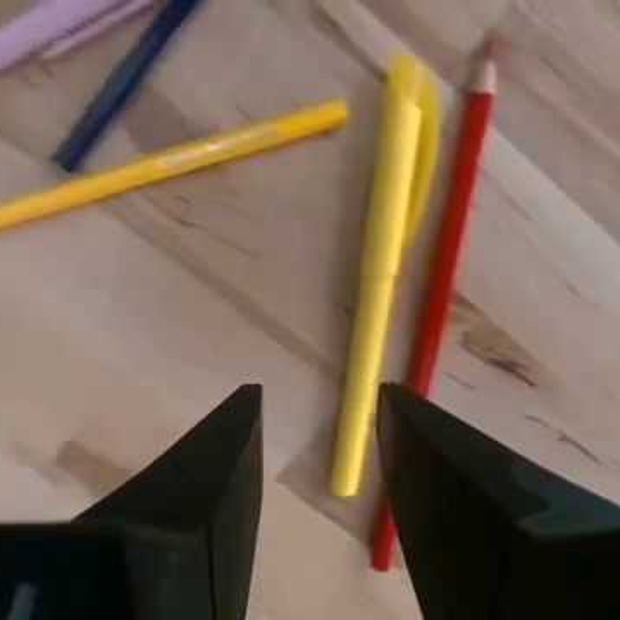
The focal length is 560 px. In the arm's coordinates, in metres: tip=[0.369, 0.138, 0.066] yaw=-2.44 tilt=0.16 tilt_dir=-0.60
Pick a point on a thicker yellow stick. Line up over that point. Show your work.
Thicker yellow stick: at (381, 274)
Spot straight below the gripper: (315, 322)
Offset right in the picture ≈ 0.019 m
Offset up in the picture ≈ 0.017 m
Picture right, in the arm's axes = (cos(yaw), sin(yaw)) = (cos(-2.44), sin(-2.44)) = (-0.764, -0.645)
Picture up, in the arm's axes = (-sin(yaw), cos(yaw)) = (0.645, -0.764)
Move = offset right × picture right + offset up × picture up = 0.019 × (-0.764, -0.645) + 0.017 × (0.645, -0.764) = (-0.004, -0.025) m
New position = tip + move = (0.369, 0.138) + (-0.004, -0.025) = (0.365, 0.113) m
Distance to move = √((-0.004)² + (-0.025)²) = 0.025 m
Lined up already (within 0.02 m)? 0.025 ≥ 0.02, so no
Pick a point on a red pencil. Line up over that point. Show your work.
Red pencil: at (445, 259)
Spot straight below the gripper: (315, 322)
Offset right in the picture ≈ 0.040 m
Offset up in the picture ≈ 0.021 m
Picture right, in the arm's axes = (cos(yaw), sin(yaw)) = (cos(-2.44), sin(-2.44)) = (-0.764, -0.645)
Picture up, in the arm's axes = (-sin(yaw), cos(yaw)) = (0.645, -0.764)
Move = offset right × picture right + offset up × picture up = 0.040 × (-0.764, -0.645) + 0.021 × (0.645, -0.764) = (-0.017, -0.042) m
New position = tip + move = (0.369, 0.138) + (-0.017, -0.042) = (0.352, 0.096) m
Distance to move = √((-0.017)² + (-0.042)²) = 0.045 m
Lined up already (within 0.02 m)? 0.045 ≥ 0.02, so no
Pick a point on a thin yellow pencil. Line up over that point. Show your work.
Thin yellow pencil: at (100, 183)
Spot straight below the gripper: (315, 322)
Offset right in the picture ≈ -0.065 m
Offset up in the picture ≈ 0.043 m
Picture right, in the arm's axes = (cos(yaw), sin(yaw)) = (cos(-2.44), sin(-2.44)) = (-0.764, -0.645)
Picture up, in the arm's axes = (-sin(yaw), cos(yaw)) = (0.645, -0.764)
Move = offset right × picture right + offset up × picture up = -0.065 × (-0.764, -0.645) + 0.043 × (0.645, -0.764) = (0.077, 0.009) m
New position = tip + move = (0.369, 0.138) + (0.077, 0.009) = (0.446, 0.147) m
Distance to move = √(0.077² + 0.009²) = 0.078 m
Lined up already (within 0.02 m)? 0.078 ≥ 0.02, so no
